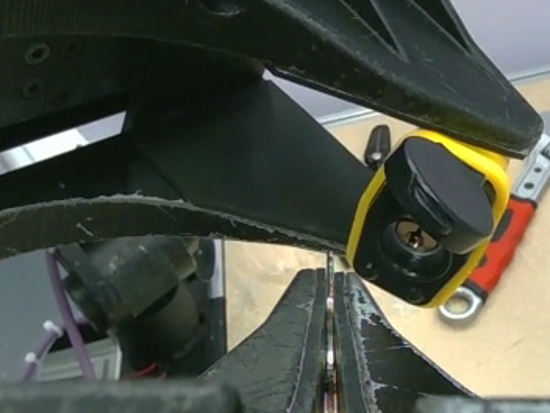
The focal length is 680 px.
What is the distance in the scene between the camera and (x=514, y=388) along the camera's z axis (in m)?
0.459

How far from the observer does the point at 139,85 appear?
0.176m

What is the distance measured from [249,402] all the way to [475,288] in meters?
0.458

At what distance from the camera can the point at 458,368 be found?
0.480m

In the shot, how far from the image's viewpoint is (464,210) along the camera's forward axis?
0.144 meters

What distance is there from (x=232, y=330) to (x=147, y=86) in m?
0.396

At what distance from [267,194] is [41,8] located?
0.263 feet

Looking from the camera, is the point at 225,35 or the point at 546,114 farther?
the point at 546,114

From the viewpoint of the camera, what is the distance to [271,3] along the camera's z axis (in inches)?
5.14

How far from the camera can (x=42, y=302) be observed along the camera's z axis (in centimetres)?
61.5

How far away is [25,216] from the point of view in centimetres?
16.3

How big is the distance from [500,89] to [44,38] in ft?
0.335

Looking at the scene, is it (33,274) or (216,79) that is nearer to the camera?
(216,79)

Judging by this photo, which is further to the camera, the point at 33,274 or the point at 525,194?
the point at 33,274

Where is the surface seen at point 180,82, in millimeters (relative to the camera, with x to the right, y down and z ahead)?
(-25, -34, 186)

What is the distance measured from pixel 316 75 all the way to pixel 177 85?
0.056 meters

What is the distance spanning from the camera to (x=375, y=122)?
2.275ft

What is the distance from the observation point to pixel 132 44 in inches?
6.46

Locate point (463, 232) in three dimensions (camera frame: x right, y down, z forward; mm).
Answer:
(41, 6, 146)

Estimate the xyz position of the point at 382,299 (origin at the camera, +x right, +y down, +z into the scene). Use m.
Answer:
(0.085, 0.073, 0.536)

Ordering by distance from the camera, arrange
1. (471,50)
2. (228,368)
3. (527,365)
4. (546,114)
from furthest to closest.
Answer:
(546,114) > (527,365) > (471,50) > (228,368)

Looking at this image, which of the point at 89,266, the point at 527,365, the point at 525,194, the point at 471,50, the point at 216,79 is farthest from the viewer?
the point at 525,194

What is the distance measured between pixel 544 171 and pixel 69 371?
42.6cm
